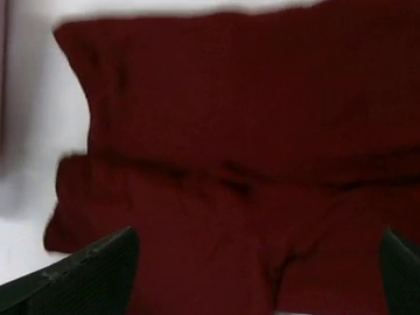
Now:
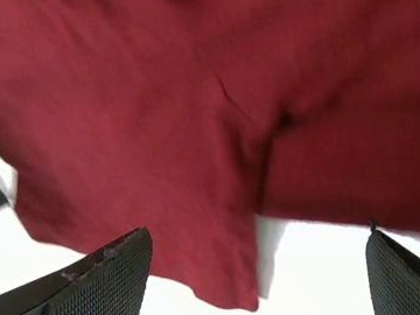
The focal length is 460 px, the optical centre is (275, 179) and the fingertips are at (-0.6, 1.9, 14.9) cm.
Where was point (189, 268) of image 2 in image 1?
out of view
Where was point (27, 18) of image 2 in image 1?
[153, 196]
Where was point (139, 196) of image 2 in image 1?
[201, 302]
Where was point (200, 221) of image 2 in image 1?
out of view
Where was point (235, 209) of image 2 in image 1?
[262, 306]
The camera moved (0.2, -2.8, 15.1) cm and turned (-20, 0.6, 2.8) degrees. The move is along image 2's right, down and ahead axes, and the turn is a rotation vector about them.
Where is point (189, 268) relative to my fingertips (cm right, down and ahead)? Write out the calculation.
Match in image 1: out of view, so can't triangulate
Estimated depth ~ 20.2 cm
Right of the camera = (x - centre x) * depth / focal length = (189 - 275) * 20.2 / 460 = -3.8 cm
Down from the camera = (y - centre y) * depth / focal length = (268 - 179) * 20.2 / 460 = 3.9 cm
Offset = (right, down, depth) - fingertips = (-3.8, 3.9, 20.2) - (-0.6, 1.9, 14.9) = (-3.2, 2.0, 5.3) cm
Between the fingers? no
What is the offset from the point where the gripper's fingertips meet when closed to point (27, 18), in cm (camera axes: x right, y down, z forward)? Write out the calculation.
Match in image 1: (153, 196)
Lens distortion: small
Without the rotation = (153, 196) rotated by (20, -0.6, -2.8) degrees = (139, 37)
Disparity in x = 139 - 27 = 112 px
Pixels from centre = 139 - 275 = -136 px
Depth = (focal length * move right - pixels from centre * move ahead) / disparity = (460 * 0.2 - (-136) * 15.1) / 112 = (92 - (-2053.6)) / 112 = 2145.6 / 112 = 19.2 cm
Right of the camera ~ -10.5 cm
Down from the camera ~ -6.8 cm
Offset = (right, down, depth) - fingertips = (-10.5, -6.8, 19.2) - (-0.6, 1.9, 14.9) = (-9.9, -8.7, 4.3) cm
Between the fingers? no
